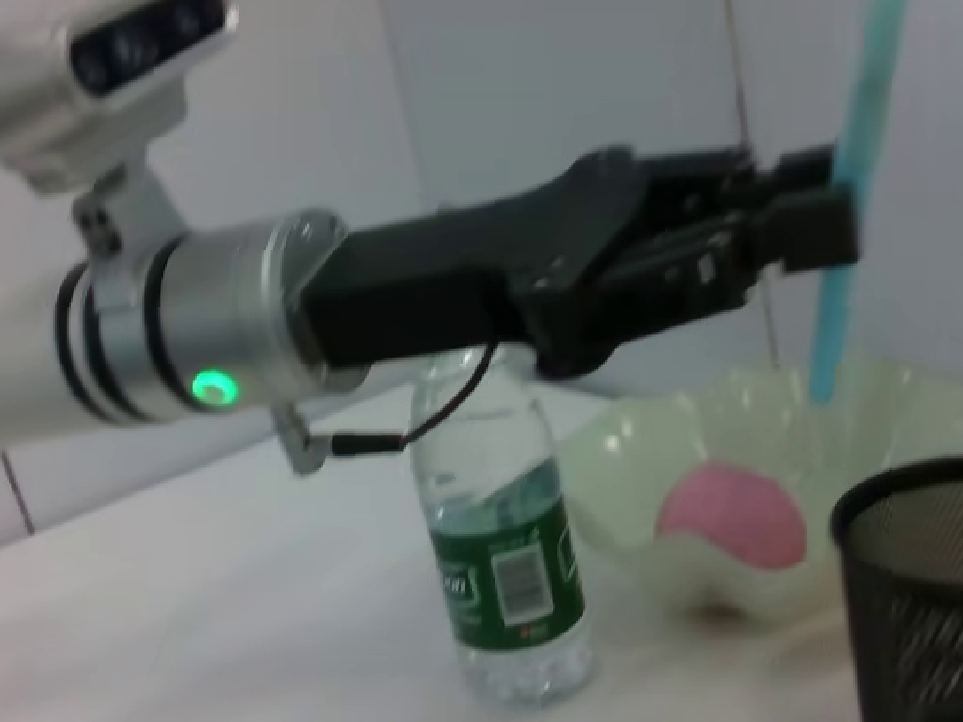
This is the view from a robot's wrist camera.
Query: Two claims: the bottle near 504,550 is to the left of the pink peach, or the bottle near 504,550 is to the right of the pink peach, from the camera's view. Which direction appears in the false claim: left or right?
Result: right
Query: Is a small leftward camera yaw a good way to centre the pink peach?
Result: no
